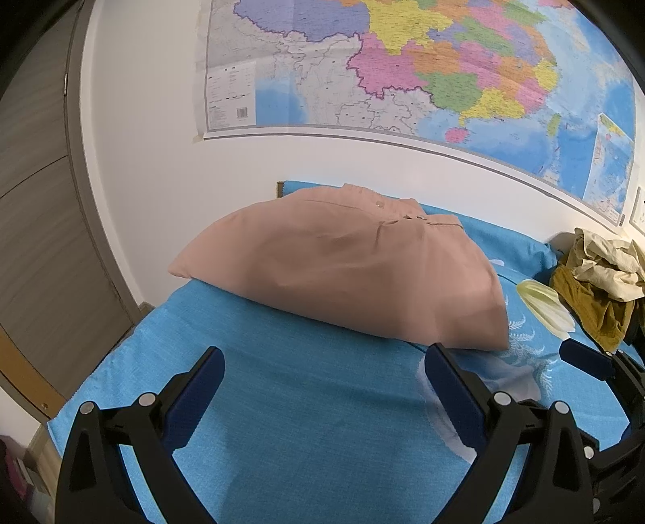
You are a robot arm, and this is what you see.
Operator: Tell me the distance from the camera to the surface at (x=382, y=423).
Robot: 15.3 centimetres.
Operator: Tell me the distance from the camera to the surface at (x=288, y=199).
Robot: 37.6 centimetres.
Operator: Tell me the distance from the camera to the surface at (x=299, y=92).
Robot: 35.1 centimetres.
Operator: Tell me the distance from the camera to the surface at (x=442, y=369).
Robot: 8.8 centimetres.
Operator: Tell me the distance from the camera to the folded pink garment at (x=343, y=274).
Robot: 24.2 centimetres.
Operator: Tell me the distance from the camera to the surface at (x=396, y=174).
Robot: 38.0 centimetres.
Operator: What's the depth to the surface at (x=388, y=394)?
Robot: 17.2 centimetres.
